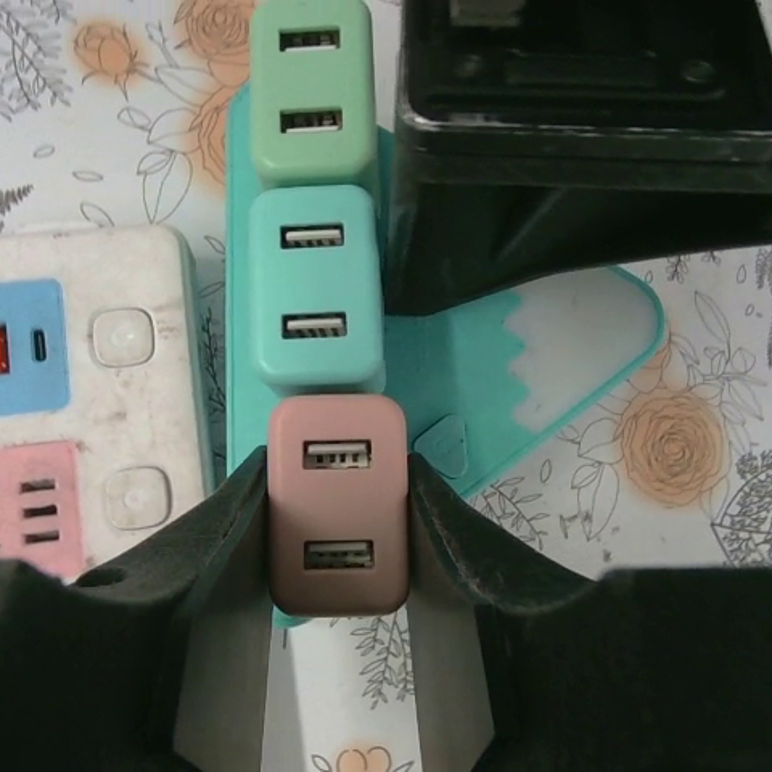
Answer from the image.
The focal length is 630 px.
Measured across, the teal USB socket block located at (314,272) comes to 25 mm.
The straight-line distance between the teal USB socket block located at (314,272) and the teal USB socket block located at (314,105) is 32 mm.
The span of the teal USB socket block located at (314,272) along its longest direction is 40 mm.
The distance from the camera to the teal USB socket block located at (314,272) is 120 mm.
